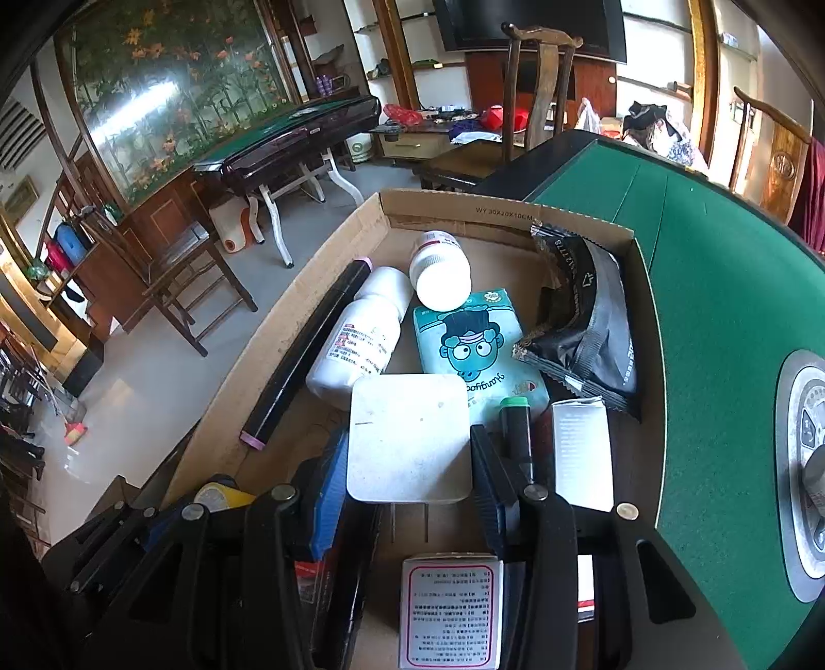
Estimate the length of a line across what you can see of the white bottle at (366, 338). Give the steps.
Real size ≈ 3.2 cm
Edges: (337, 321), (392, 353)
Size in the image = √((392 − 337)² + (353 − 321)²) = 64 px
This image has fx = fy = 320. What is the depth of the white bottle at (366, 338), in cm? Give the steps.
Distance = focal length × real size ÷ size in the image = 320 × 3.2 ÷ 64 = 16.0 cm
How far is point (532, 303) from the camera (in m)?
0.188
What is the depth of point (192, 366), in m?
1.365
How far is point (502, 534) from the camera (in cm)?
6.8
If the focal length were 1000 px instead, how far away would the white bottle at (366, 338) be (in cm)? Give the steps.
Distance = focal length × real size ÷ size in the image = 1000 × 3.2 ÷ 64 = 50.0 cm
